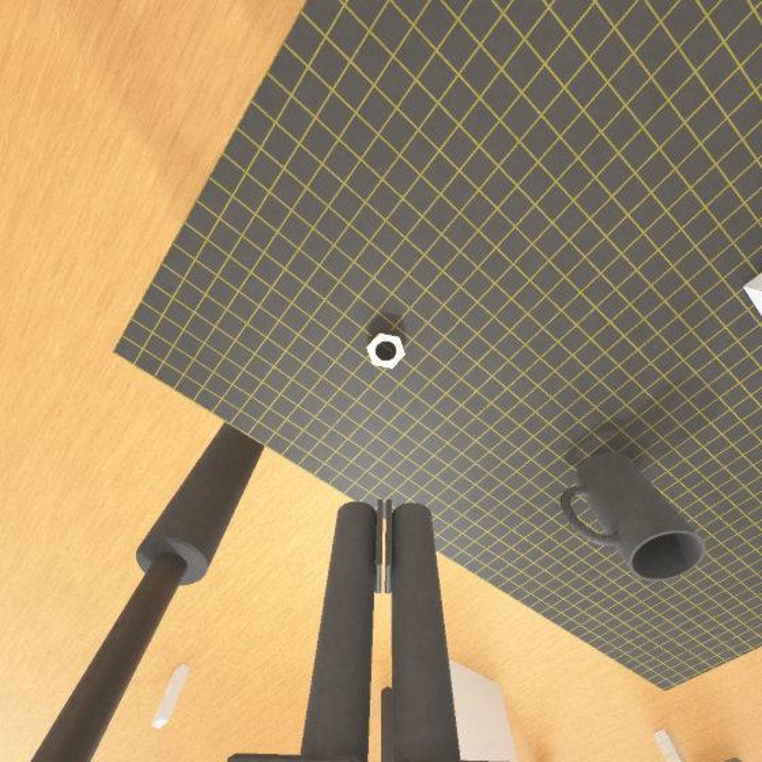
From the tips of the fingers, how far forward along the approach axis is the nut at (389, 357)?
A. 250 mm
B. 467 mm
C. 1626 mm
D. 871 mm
A. 250 mm
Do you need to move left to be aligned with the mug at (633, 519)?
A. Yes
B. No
B. No
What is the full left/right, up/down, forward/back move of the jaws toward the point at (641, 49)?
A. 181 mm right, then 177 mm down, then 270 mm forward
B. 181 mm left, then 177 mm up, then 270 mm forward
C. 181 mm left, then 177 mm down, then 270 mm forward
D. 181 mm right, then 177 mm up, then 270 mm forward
D. 181 mm right, then 177 mm up, then 270 mm forward
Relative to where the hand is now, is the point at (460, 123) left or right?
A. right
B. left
A. right
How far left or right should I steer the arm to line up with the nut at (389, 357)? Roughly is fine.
2 mm right
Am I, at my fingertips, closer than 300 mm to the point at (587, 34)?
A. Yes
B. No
B. No
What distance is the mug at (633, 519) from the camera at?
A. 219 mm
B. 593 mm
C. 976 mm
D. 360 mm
D. 360 mm
